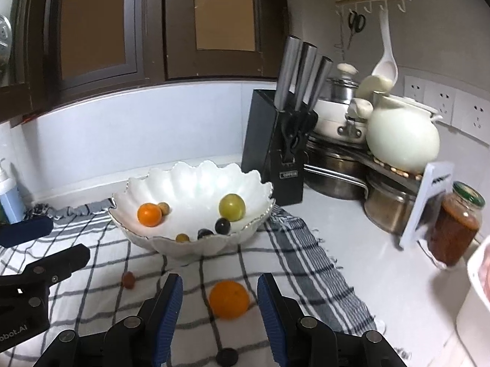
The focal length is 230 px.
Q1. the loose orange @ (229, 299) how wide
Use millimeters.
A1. 45 mm

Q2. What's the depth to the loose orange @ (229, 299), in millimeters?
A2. 234 mm

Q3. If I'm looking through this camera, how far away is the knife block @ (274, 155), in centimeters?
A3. 40 cm

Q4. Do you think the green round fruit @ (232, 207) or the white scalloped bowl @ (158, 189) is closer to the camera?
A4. the green round fruit

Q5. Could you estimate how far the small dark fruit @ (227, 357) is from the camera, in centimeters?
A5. 19 cm

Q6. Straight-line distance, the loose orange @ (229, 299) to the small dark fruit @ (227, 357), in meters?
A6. 0.06 m

